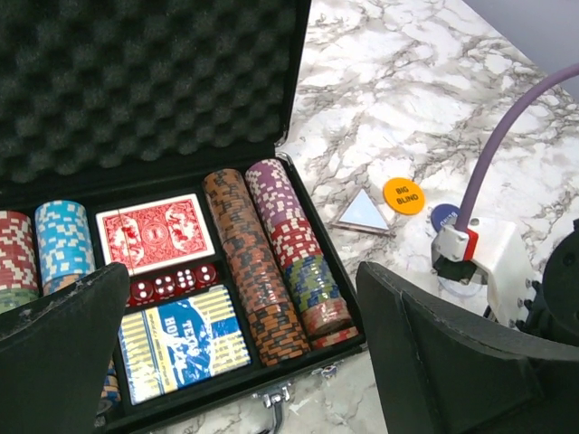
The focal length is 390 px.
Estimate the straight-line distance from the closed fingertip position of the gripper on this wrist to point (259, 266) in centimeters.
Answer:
17.5

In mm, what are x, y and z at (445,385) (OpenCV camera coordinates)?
(33, 35, 84)

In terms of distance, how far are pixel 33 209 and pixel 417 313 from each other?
0.324 metres

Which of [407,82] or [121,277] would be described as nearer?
[121,277]

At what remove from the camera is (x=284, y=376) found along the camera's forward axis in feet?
0.957

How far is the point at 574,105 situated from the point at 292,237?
21.70 inches

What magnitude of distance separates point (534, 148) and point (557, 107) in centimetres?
11.9

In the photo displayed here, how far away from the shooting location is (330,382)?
334 mm

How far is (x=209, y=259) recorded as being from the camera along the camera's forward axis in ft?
1.106

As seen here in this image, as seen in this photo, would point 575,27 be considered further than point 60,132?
Yes

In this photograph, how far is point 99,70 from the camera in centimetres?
28.0

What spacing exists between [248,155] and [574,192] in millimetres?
431

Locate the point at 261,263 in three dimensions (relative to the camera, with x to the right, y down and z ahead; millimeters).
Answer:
(-23, 39, 324)

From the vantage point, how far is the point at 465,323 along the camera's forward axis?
89mm

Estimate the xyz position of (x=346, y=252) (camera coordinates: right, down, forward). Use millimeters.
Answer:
(56, 36, 402)

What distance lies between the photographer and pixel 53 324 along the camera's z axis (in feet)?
0.292

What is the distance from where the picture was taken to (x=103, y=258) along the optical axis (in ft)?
1.035

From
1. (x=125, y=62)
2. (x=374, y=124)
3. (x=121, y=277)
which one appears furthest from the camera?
(x=374, y=124)

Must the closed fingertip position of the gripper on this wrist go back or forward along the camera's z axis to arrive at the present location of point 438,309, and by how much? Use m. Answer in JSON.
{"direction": "back", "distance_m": 0.050}

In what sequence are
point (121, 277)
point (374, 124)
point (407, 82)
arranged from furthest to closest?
point (407, 82) > point (374, 124) > point (121, 277)

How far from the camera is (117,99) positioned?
0.302 meters

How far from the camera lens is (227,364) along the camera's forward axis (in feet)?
0.964

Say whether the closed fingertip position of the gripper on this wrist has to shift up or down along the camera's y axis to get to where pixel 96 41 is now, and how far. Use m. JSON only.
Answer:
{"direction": "up", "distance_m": 0.143}

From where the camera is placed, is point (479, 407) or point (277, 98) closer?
point (479, 407)

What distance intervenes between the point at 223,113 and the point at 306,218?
122 millimetres

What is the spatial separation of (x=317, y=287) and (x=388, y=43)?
44.4cm

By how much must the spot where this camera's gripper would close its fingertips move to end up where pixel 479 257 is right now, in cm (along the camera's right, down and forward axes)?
(13.9, 0.5, 11.0)
